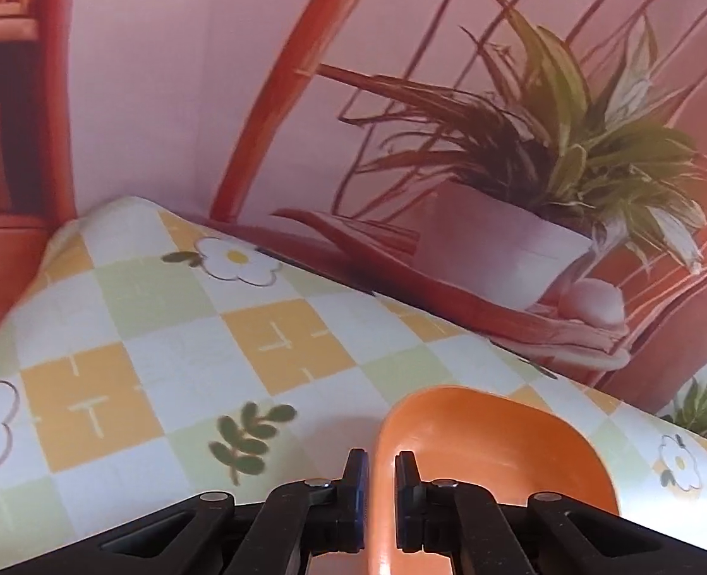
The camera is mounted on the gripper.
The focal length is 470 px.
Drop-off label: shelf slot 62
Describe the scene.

A black two-fingered gripper reaches over a glossy orange dish on a checked cloth with flowers and leaves. Behind the cloth is a pinkish backdrop showing a leafy plant in a pale pot and reddish wooden shapes.

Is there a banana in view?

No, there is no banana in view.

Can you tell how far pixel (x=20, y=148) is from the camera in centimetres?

24.5 cm or so.

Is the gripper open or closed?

The gripper is slightly open, with a narrow gap between its fingers.

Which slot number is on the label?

Slot 62

